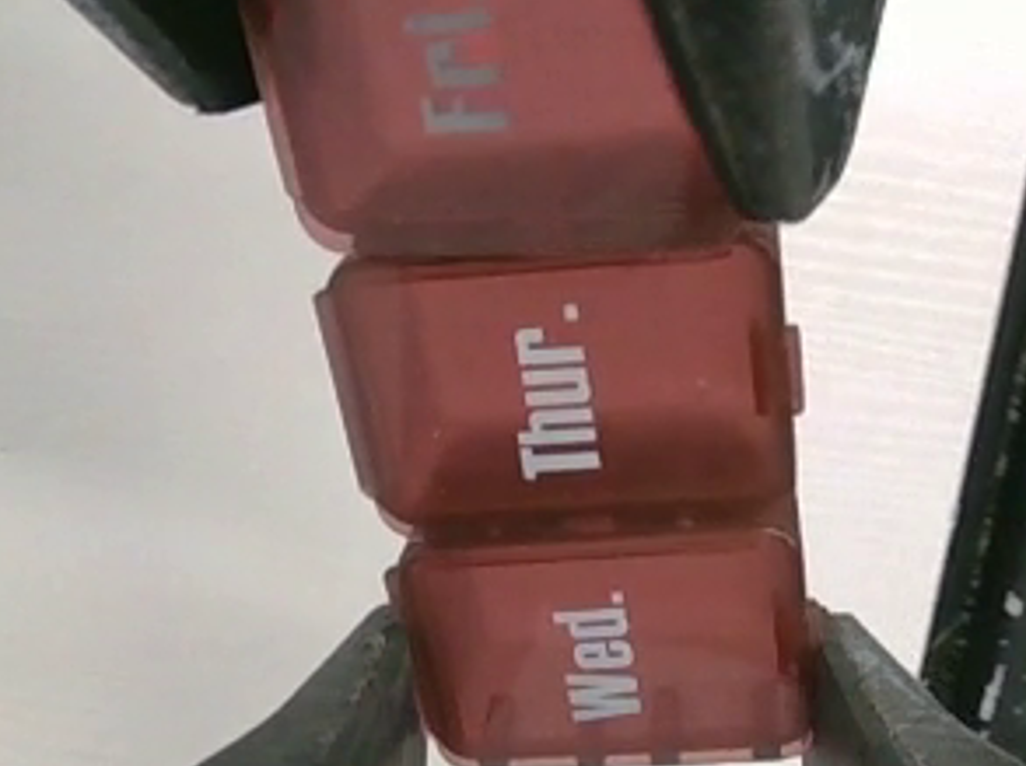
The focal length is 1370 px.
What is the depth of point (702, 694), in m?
0.13
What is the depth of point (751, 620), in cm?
13.0
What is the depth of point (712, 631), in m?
0.13
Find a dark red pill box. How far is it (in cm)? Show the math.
Position in the image: (635, 652)
Endpoints: (415, 662), (806, 641)
Apparent size = sqrt((806 - 415)^2 + (662 - 641)^2) = 392 px
True size: about 3.8 cm
Depth = focal length * true size / apparent size = 1370 * 3.8 / 392 = 13.3 cm
